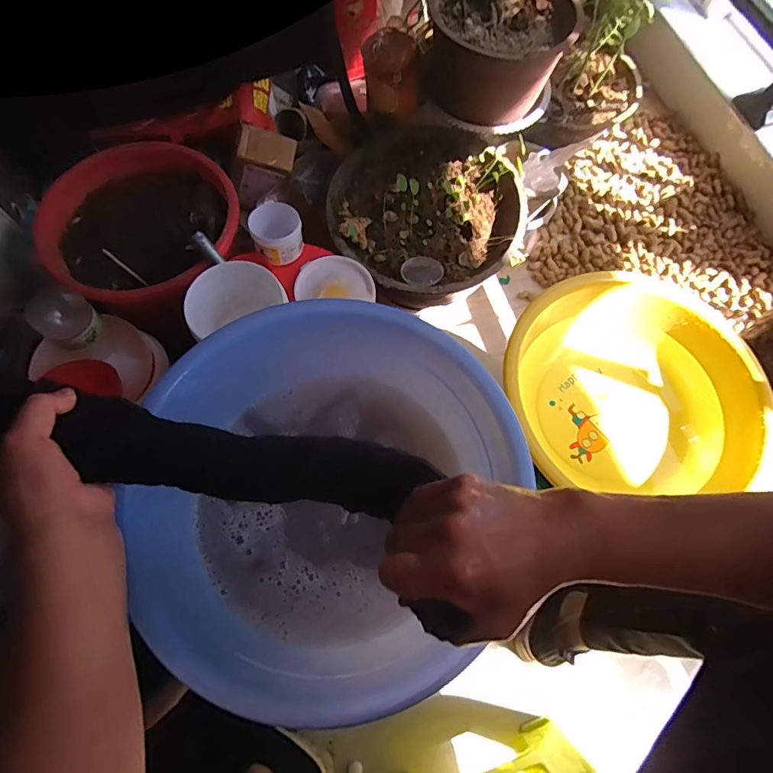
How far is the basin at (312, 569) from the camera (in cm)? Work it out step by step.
Endpoints: (326, 301), (326, 729)
Real span ≈ 48.0 cm
Span in pixels = 729 - 301 = 428 px
Focal length ≈ 470 px
Depth = focal length * real span / span in pixels = 470 * 48.0 / 428 = 52.7 cm
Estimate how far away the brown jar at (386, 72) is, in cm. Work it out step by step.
Endpoints: (389, 26), (389, 116)
Real span ≈ 16.2 cm
Span in pixels = 116 - 26 = 90 px
Depth = focal length * real span / span in pixels = 470 * 16.2 / 90 = 84.6 cm
